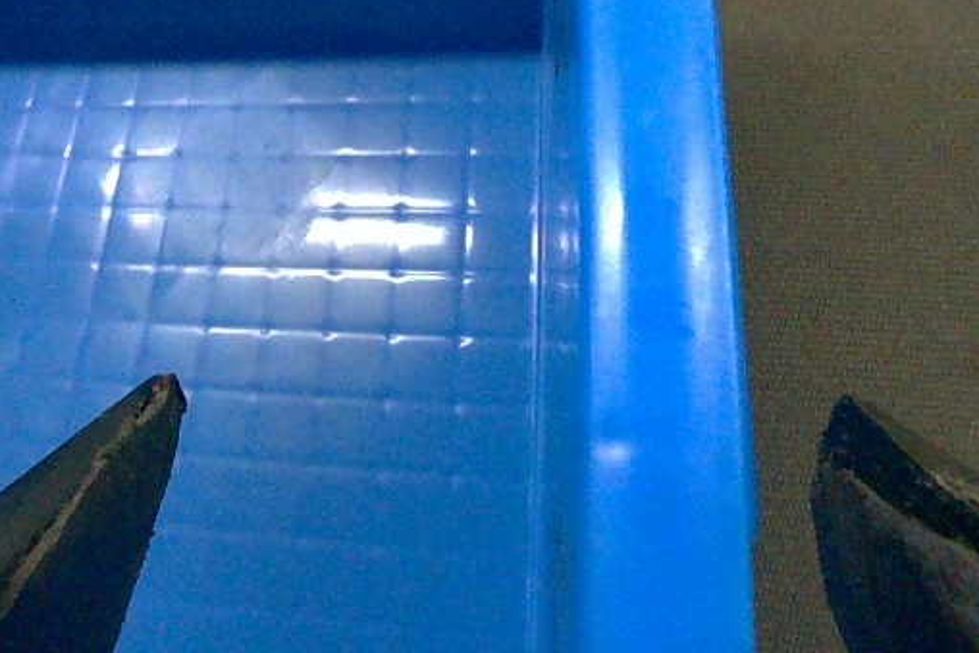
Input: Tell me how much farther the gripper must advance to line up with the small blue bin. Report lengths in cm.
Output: around 19.3 centimeters
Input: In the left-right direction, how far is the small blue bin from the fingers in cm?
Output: left: 6.2 centimeters
